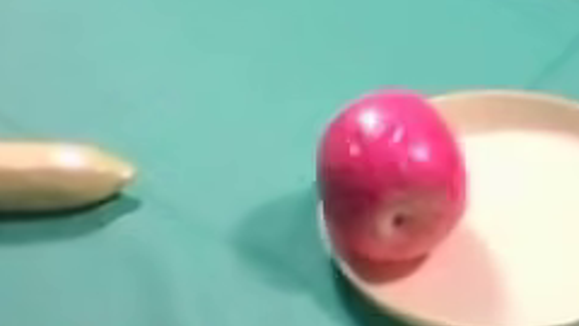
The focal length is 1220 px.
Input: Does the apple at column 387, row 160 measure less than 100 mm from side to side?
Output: Yes.
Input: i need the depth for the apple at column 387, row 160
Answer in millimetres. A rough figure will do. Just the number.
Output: 568
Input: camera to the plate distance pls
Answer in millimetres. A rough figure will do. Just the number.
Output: 636
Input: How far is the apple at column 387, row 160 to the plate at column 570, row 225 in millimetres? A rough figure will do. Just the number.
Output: 121
